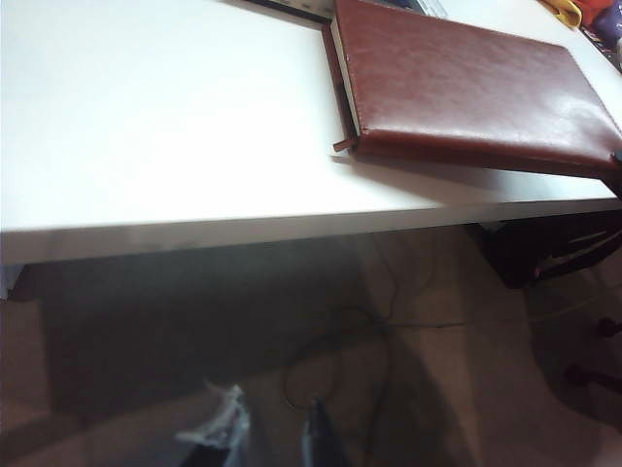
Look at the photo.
How far does the camera sit from the spot at pixel (312, 244)? Use m. -> 1.205
Measure how much further back the spot at pixel (302, 303) is relative to the red book at (466, 89). Use m. -> 0.782
Tell me the distance from the viewpoint to the spot at pixel (408, 163). Use m. -> 0.300
Quick one: depth of the spot at pixel (576, 260)? Use m. -> 1.439
